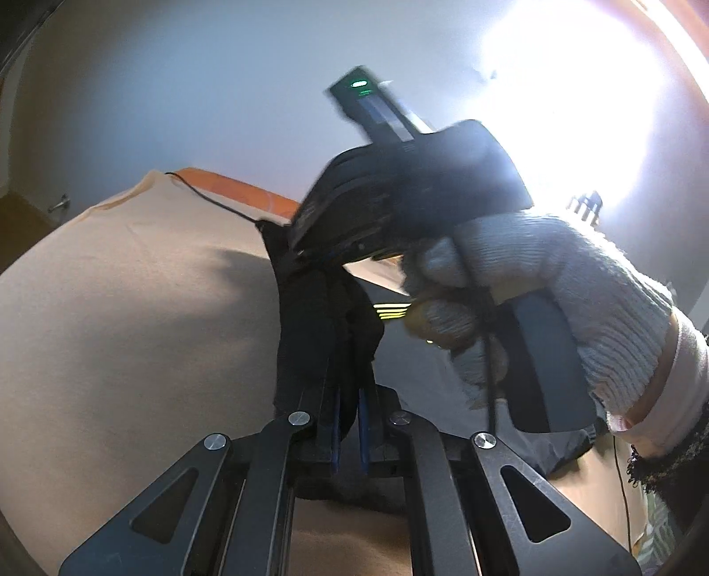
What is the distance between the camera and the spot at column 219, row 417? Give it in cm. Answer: approximately 12.1 cm
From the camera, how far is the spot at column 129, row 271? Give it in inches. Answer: approximately 6.2 in
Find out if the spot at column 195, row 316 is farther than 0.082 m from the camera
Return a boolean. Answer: true
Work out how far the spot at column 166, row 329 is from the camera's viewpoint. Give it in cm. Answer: approximately 14.2 cm
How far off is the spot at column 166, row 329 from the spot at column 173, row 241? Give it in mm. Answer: approximately 102 mm
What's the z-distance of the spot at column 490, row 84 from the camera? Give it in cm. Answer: approximately 29.3 cm
